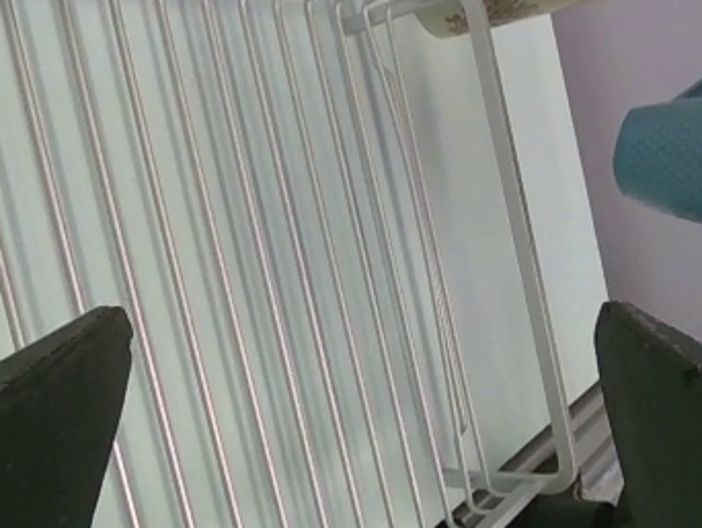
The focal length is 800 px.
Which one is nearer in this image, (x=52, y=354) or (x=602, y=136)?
(x=52, y=354)

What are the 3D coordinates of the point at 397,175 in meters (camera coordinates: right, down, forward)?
(0.030, -0.058, 0.524)

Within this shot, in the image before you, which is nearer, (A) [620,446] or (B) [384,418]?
(A) [620,446]

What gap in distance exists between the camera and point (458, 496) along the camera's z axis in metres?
0.530

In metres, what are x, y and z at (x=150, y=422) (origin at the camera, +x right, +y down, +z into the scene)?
(-0.087, 0.069, 0.356)

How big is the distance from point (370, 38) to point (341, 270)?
15.4 centimetres

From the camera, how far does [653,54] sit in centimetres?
75.9

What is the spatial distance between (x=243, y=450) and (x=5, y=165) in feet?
0.568

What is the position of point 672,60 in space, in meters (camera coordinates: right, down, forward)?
(0.308, -0.195, 0.750)

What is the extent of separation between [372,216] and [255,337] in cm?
12.5

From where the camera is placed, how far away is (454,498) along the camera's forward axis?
52.8cm

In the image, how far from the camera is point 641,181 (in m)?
0.467

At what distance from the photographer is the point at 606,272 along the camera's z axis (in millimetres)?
834

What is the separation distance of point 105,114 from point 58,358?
257 mm

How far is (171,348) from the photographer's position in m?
0.367

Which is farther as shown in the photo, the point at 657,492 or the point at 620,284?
the point at 620,284

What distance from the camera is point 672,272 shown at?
79.5 cm

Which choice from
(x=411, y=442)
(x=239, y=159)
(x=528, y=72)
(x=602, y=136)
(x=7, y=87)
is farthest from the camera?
(x=602, y=136)

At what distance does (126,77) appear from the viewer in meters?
0.361

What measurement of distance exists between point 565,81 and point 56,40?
0.597 meters

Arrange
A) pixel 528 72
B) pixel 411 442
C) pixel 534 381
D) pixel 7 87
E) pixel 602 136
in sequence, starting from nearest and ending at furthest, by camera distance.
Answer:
pixel 7 87, pixel 411 442, pixel 534 381, pixel 528 72, pixel 602 136

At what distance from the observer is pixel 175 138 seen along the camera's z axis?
382 mm
